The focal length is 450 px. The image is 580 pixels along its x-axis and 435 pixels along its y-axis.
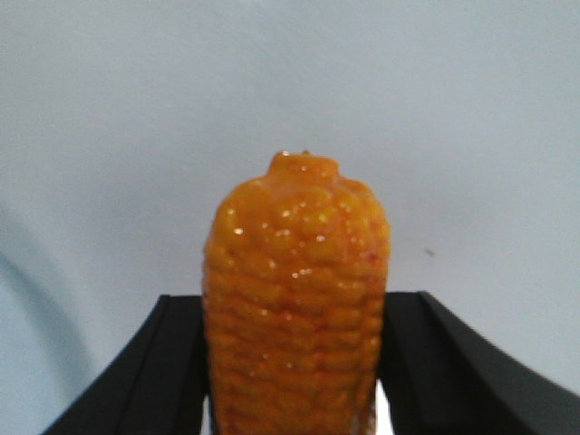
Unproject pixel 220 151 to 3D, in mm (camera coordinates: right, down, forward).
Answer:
(-27, -23, 181)

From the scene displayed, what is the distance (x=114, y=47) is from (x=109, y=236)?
0.08 meters

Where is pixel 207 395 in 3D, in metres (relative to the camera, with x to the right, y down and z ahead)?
(-0.018, 0.043, 0.102)

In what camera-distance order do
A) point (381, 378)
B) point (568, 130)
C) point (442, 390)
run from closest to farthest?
point (442, 390) < point (381, 378) < point (568, 130)

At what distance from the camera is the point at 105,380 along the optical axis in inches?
3.19

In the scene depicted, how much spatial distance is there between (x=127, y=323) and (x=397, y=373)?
129mm

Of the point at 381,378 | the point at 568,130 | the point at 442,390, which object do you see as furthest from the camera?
the point at 568,130

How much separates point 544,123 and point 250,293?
0.469ft

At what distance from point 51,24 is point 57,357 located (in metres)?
0.14

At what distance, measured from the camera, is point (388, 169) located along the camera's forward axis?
0.18 m

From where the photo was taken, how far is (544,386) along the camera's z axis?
0.241ft

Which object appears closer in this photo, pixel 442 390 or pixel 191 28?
pixel 442 390

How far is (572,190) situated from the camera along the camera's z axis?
0.561 feet

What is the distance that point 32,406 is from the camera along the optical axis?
0.19 metres

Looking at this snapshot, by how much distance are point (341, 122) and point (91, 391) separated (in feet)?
0.43

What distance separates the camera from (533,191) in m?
0.17

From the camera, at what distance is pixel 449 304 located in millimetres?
175

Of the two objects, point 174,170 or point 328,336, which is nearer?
point 328,336

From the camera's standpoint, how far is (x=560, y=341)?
0.17 m

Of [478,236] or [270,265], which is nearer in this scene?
[270,265]

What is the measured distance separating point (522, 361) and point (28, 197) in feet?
0.69

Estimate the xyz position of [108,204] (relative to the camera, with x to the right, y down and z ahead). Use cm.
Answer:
(-7.4, -0.1, 18.5)

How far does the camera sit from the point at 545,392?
0.235ft
